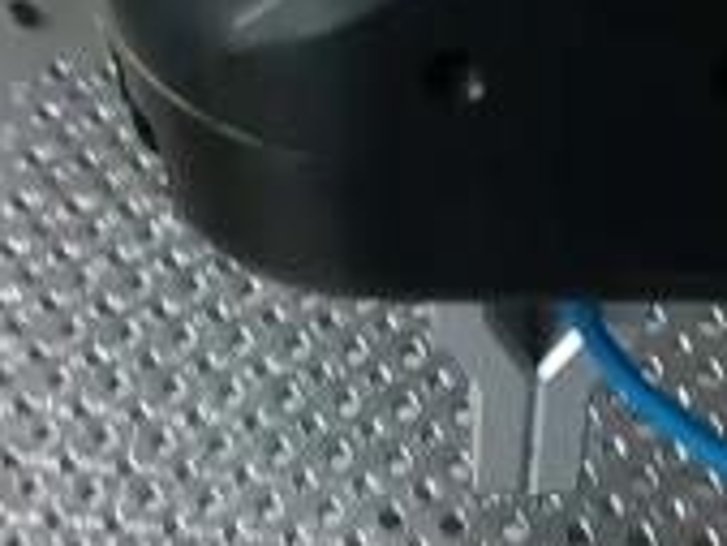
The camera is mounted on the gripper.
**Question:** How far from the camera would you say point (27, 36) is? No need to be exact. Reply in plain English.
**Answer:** The estimated depth of point (27, 36) from the camera is 53 centimetres.

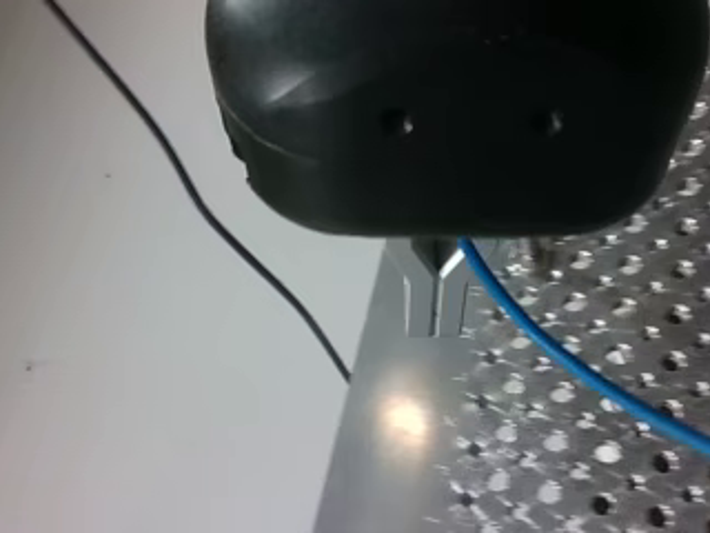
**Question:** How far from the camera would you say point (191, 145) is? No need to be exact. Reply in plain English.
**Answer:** The estimated depth of point (191, 145) from the camera is 131 centimetres.

